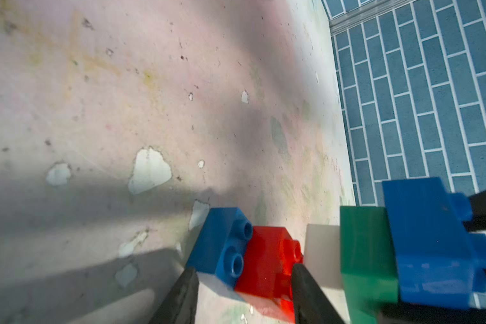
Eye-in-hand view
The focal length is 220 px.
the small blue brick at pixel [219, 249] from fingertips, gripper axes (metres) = left 0.011; up 0.009; forward 0.002
